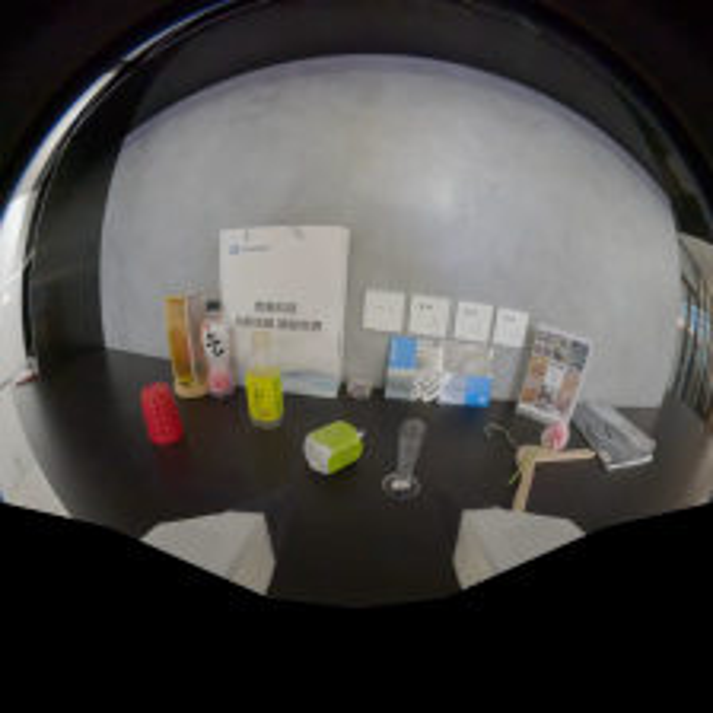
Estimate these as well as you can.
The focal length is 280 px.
[request] Measure the white paper bag at <284, 294> to the small bottle at <214, 351>, straight line. Measure in mm. Number only.
[reply] 183
[request] what's the real distance the red cup at <160, 412> to the picture card at <555, 370>
Measure in mm. Number only.
[reply] 778
[request] Based on this photo, what's the distance between the tall amber bottle at <186, 348> and the point at <555, 437> (mm)? Number only.
[reply] 763
[request] How far back from the lens is the white paper bag at <284, 294> (mm)? Number only.
[reply] 519
[request] Hey, which is nearer the camera, the green box at <332, 447> or the picture card at <555, 370>?
[reply] green box
[request] Report the point-to-point distance between the point at <571, 335> and the green box at <332, 447>. Measure in mm. Number only.
[reply] 539
[request] What depth does the camera see the yellow-green jar at <265, 396> at (mm)? Number only.
[reply] 445
[request] What's the distance from my viewpoint to the red cup at <160, 412> (mm)? Number only.
[reply] 365
